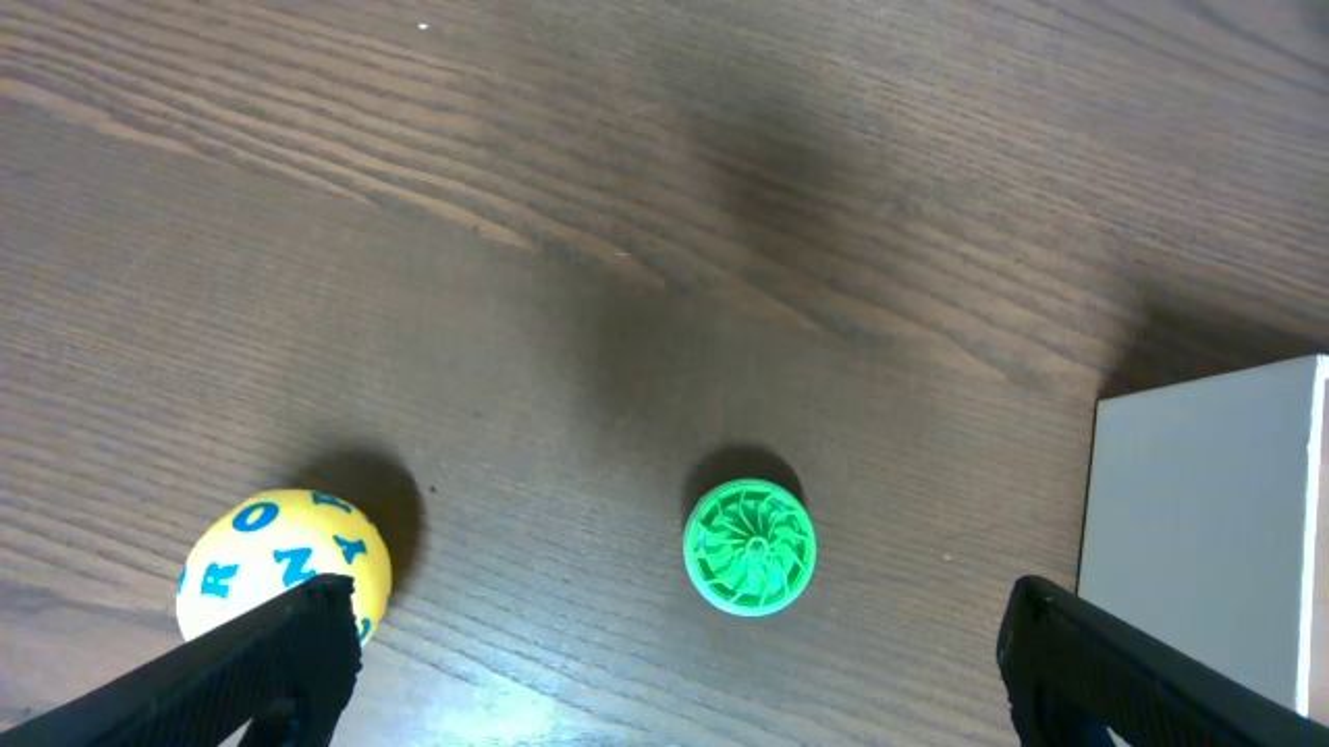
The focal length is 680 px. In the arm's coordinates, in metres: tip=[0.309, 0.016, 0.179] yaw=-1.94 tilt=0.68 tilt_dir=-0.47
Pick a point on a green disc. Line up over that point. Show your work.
Green disc: pixel (750, 538)
Spot straight below the gripper: (628, 553)
Gap right in the image ≈ 0.045 m
Gap up in the image ≈ 0.008 m
Image right, in the arm's axes = (cos(yaw), sin(yaw)) = (cos(-1.94), sin(-1.94)) = (-0.361, -0.933)
Image up, in the arm's axes = (-sin(yaw), cos(yaw)) = (0.933, -0.361)
Move = gap right × image right + gap up × image up = 0.045 × (-0.361, -0.933) + 0.008 × (0.933, -0.361) = (-0.009, -0.045) m
Goal = tip + move = (0.309, 0.016) + (-0.009, -0.045) = (0.300, -0.029) m
Distance to move = √((-0.009)² + (-0.045)²) = 0.046 m
Lined up to begin with (within 0.02 m)? 0.046 ≥ 0.02, so no
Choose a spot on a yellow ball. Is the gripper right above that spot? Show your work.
Yellow ball: pixel (293, 536)
Spot straight below the gripper: (628, 553)
Gap right in the image ≈ -0.111 m
Gap up in the image ≈ 0.006 m
Image right, in the arm's axes = (cos(yaw), sin(yaw)) = (cos(-1.94), sin(-1.94)) = (-0.361, -0.933)
Image up, in the arm's axes = (-sin(yaw), cos(yaw)) = (0.933, -0.361)
Move = gap right × image right + gap up × image up = -0.111 × (-0.361, -0.933) + 0.006 × (0.933, -0.361) = (0.046, 0.101) m
Goal = tip + move = (0.309, 0.016) + (0.046, 0.101) = (0.355, 0.117) m
Distance to move = √(0.046² + 0.101²) = 0.111 m
Lined up (within 0.02 m)? 0.111 ≥ 0.02, so no
